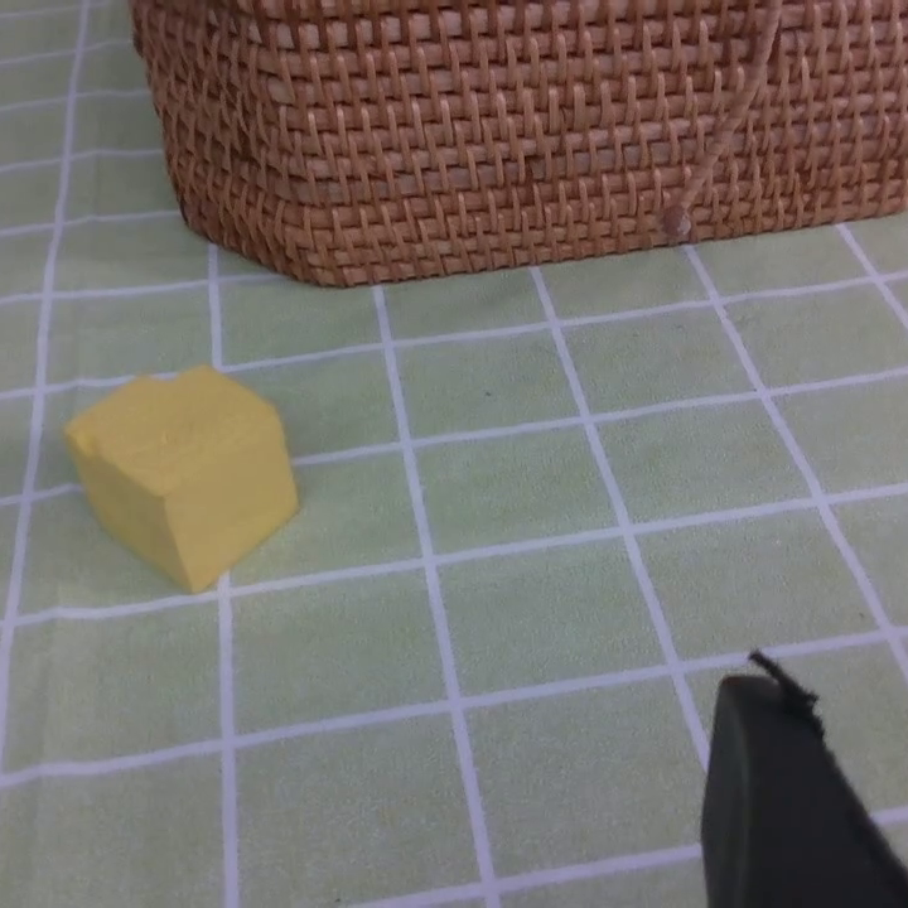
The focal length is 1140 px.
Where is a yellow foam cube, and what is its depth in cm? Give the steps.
Pixel: (178, 445)
Opposite edges: (120, 387), (255, 545)
Size in the image = √((255 − 120)² + (545 − 387)²) = 208 px
Physical size ≈ 4.8 cm
Depth = focal length × physical size ÷ size in the image = 1140 × 4.8 ÷ 208 = 26.3 cm
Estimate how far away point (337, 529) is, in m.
0.28
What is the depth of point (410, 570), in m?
0.27
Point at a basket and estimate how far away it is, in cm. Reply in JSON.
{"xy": [414, 136], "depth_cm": 30.9}
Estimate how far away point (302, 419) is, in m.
0.30
